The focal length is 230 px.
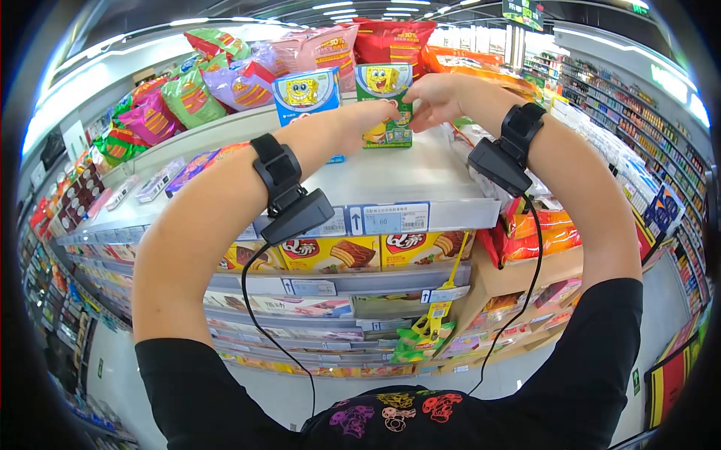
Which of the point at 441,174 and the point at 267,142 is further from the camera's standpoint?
the point at 441,174

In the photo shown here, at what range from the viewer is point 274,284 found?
38.3cm

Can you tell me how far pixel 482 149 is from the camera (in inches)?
8.23

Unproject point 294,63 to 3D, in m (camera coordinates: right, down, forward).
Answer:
(-0.170, -0.368, 0.414)

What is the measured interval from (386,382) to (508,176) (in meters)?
1.377

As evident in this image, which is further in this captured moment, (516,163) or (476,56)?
(476,56)

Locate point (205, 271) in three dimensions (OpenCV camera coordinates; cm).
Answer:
(-12.3, 3.5, 14.0)

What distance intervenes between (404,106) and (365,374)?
1.217m

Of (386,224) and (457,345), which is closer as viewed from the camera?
(386,224)

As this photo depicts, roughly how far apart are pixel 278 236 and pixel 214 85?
1.889ft

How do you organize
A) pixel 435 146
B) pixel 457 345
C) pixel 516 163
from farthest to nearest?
pixel 457 345 → pixel 435 146 → pixel 516 163

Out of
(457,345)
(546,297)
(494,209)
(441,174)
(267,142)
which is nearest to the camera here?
(267,142)

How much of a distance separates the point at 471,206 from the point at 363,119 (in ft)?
0.551

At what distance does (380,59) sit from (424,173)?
0.326 metres

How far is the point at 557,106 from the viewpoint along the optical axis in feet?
7.966

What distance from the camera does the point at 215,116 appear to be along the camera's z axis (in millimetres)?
534

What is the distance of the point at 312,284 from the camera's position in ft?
1.254

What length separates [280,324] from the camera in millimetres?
601

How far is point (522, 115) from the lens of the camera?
169mm

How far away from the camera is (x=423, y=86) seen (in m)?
0.249

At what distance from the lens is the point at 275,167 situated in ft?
0.569

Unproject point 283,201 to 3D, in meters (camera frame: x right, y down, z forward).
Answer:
(-0.078, -0.021, 0.201)

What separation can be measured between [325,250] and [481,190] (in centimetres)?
25.2
